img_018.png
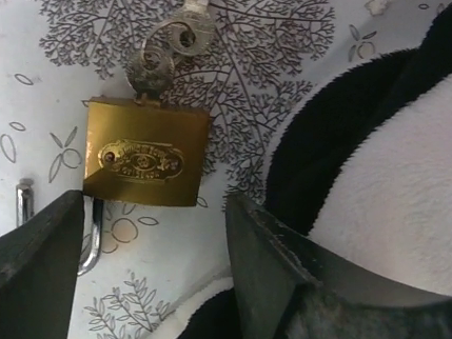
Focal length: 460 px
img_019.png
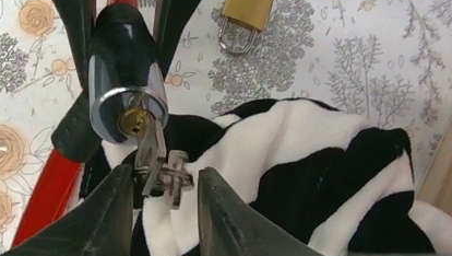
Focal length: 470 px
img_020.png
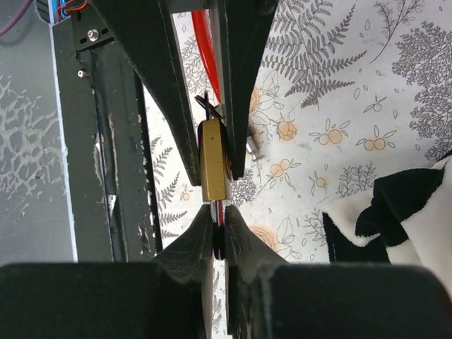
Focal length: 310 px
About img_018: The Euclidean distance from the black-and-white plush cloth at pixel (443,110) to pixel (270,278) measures 5.2 cm.
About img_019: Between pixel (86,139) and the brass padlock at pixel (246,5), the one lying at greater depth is the brass padlock at pixel (246,5).
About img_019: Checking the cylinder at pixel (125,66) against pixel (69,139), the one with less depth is the cylinder at pixel (125,66).
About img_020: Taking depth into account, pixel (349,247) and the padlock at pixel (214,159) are 18.2 cm apart.
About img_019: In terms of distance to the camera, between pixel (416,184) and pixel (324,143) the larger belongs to pixel (416,184).
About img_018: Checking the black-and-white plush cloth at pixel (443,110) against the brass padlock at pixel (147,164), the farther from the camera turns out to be the brass padlock.
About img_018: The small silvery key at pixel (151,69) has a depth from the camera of 13.9 cm.
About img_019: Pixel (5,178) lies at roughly 32.9 cm from the camera.
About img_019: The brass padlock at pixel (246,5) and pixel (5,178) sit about 23.0 cm from each other.
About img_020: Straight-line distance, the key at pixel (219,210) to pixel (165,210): 23.1 cm.
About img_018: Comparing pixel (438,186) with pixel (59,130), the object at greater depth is pixel (59,130).
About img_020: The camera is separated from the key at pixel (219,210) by 11.8 cm.
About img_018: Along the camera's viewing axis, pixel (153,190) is 14.3 cm out.
